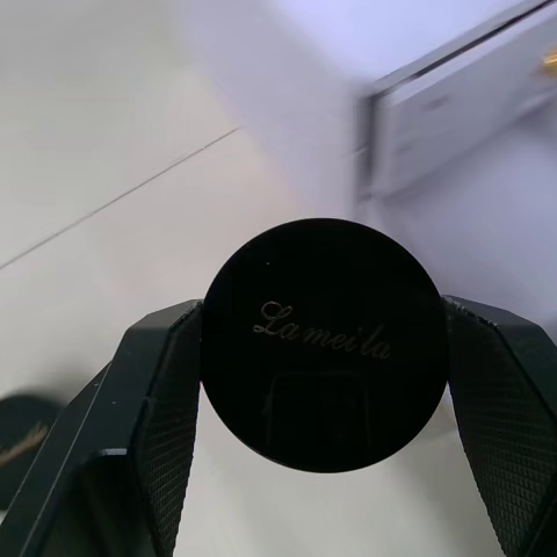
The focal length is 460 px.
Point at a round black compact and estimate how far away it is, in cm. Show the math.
Position in the image: (326, 345)
Endpoints: (324, 219), (324, 471)
Size in the image = 471 - 219 = 252 px
True size: about 4.9 cm
Distance = focal length * true size / size in the image = 460 * 4.9 / 252 = 8.9 cm
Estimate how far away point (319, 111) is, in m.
0.171
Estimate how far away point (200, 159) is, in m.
0.302
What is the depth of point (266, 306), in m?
0.091
